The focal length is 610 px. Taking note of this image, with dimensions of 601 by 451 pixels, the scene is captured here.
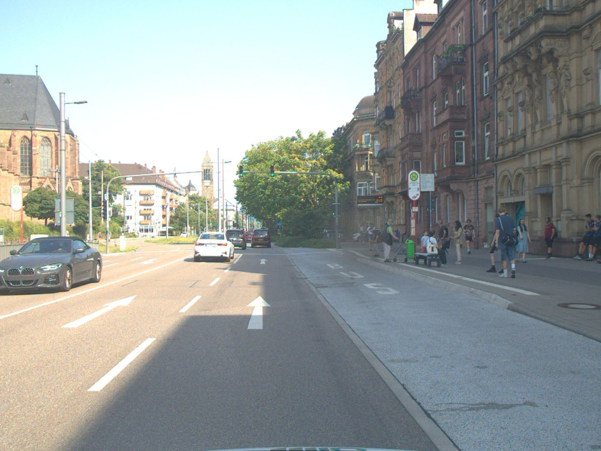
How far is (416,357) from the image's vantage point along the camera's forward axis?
292 inches

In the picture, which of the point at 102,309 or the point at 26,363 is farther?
the point at 102,309

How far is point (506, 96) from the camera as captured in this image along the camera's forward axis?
33208 mm

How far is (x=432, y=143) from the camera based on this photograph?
156ft

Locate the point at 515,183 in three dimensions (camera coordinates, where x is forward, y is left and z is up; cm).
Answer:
(3217, -1131, 211)

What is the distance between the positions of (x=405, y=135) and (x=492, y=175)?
53.5 ft

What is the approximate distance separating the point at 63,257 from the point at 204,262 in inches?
563

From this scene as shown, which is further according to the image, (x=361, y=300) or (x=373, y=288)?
(x=373, y=288)

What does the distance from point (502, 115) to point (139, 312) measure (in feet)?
89.6

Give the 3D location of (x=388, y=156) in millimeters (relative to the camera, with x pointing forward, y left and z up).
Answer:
(60604, -8737, 6512)

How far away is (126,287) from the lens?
1687 centimetres

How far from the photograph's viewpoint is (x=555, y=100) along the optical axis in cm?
2691

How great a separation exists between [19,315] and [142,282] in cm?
747

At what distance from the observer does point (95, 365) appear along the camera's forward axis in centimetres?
683

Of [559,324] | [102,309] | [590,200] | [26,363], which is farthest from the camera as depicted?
[590,200]

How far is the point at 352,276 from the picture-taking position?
19689mm

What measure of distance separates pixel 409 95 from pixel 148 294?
38.8 m

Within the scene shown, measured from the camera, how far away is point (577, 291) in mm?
12477

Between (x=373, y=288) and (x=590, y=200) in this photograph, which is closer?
(x=373, y=288)

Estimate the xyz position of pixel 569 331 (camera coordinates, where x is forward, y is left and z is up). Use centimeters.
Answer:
(860, -377, -142)

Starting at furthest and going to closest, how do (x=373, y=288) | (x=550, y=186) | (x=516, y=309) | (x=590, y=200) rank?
1. (x=550, y=186)
2. (x=590, y=200)
3. (x=373, y=288)
4. (x=516, y=309)

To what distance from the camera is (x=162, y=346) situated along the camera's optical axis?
26.6ft

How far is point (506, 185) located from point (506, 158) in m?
2.01
